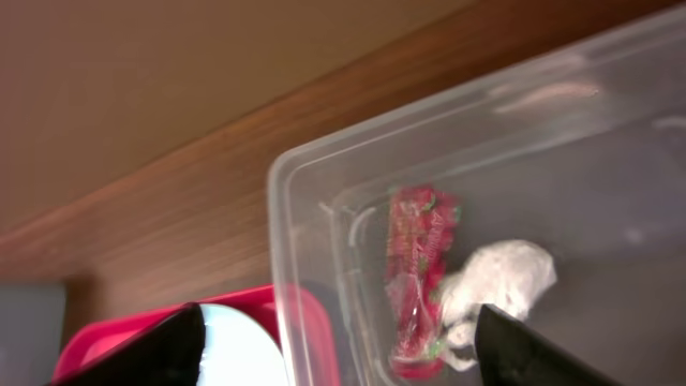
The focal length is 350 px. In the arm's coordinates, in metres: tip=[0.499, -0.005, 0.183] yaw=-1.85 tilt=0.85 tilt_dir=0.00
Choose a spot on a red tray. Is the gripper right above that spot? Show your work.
Red tray: at (101, 336)
Where the gripper would land: (413, 326)
Offset right in the picture ≈ -0.319 m
Offset up in the picture ≈ -0.011 m
Picture right, in the arm's axes = (cos(yaw), sin(yaw)) = (cos(-1.85), sin(-1.85)) = (-0.276, -0.961)
Picture up, in the arm's axes = (-sin(yaw), cos(yaw)) = (0.961, -0.276)
Move = offset right × picture right + offset up × picture up = -0.319 × (-0.276, -0.961) + (-0.011) × (0.961, -0.276) = (0.077, 0.310) m
Goal = tip + move = (0.499, -0.005) + (0.077, 0.310) = (0.576, 0.305) m
Length of the move = √(0.077² + 0.310²) = 0.319 m
Lined up (within 0.02 m)? 0.319 ≥ 0.02, so no
